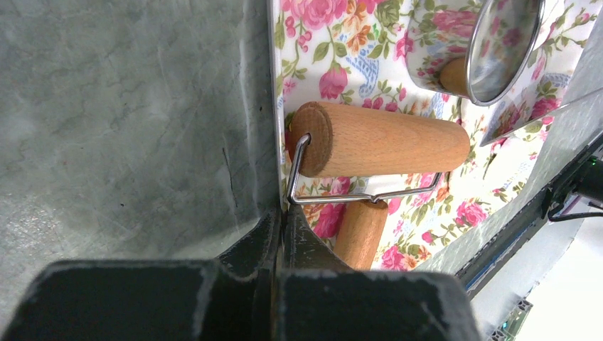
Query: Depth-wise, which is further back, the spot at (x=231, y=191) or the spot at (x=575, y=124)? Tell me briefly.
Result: The spot at (x=575, y=124).
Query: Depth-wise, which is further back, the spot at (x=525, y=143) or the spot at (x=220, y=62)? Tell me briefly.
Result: The spot at (x=525, y=143).
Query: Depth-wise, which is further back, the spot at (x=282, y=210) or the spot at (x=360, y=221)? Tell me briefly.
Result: The spot at (x=360, y=221).
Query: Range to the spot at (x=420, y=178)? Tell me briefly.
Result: Depth: 21.0 cm.
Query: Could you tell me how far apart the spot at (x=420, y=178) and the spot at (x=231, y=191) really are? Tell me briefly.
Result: 13.5 cm or so.
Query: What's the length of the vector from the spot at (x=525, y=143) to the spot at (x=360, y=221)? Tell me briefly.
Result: approx 23.1 cm
